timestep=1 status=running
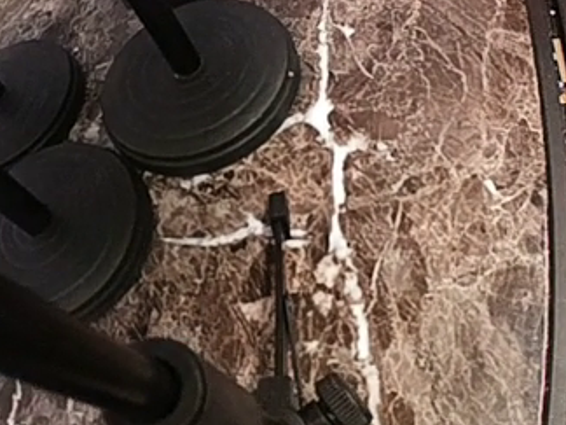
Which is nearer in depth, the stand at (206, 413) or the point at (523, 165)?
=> the stand at (206, 413)
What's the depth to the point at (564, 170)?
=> 25.7 cm
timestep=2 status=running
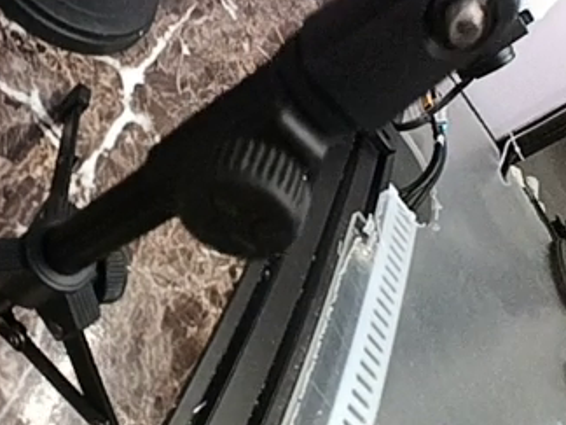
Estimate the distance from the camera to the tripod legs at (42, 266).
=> 15.0 cm
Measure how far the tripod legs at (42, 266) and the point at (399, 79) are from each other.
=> 10.6 cm
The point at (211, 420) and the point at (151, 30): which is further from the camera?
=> the point at (151, 30)
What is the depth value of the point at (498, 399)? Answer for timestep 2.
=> 49.9 cm
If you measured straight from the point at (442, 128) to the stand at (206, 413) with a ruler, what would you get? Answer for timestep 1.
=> 22.1 cm
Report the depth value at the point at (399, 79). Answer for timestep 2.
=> 9.2 cm
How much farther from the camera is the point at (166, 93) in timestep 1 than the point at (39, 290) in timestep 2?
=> 15.5 cm
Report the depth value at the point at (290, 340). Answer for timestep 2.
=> 32.4 cm
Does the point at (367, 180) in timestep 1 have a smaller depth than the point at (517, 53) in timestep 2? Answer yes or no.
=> yes
